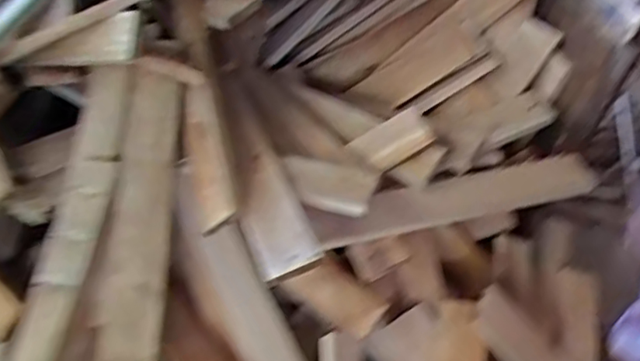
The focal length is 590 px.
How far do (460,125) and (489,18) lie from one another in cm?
22.6

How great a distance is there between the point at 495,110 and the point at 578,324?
41.5 centimetres

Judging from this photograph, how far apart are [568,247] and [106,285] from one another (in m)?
0.85

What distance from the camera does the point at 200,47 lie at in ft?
3.19

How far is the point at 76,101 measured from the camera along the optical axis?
1196 mm

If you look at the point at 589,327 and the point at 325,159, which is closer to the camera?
the point at 325,159

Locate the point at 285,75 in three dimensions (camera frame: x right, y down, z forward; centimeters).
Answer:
(-7.2, -21.9, 122.0)

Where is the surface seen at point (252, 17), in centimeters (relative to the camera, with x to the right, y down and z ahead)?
(-12.5, -30.3, 109.0)

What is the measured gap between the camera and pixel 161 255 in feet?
2.93

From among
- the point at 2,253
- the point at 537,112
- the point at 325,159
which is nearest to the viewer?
the point at 325,159

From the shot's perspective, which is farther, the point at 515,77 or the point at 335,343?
the point at 515,77

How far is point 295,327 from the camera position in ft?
3.53

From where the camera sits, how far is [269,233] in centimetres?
80.0

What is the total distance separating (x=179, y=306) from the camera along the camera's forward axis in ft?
2.84

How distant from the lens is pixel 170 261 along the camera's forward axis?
2.868 feet

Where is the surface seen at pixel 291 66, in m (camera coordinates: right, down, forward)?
(-0.060, -0.241, 1.240)

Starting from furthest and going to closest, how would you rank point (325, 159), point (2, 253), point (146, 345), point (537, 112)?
point (2, 253) → point (537, 112) → point (325, 159) → point (146, 345)

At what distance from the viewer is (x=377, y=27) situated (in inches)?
48.45

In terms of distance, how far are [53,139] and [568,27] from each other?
3.159 ft

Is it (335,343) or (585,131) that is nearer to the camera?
(335,343)

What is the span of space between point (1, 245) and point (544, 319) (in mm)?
1061

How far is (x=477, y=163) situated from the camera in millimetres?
994

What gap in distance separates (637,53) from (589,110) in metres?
0.12
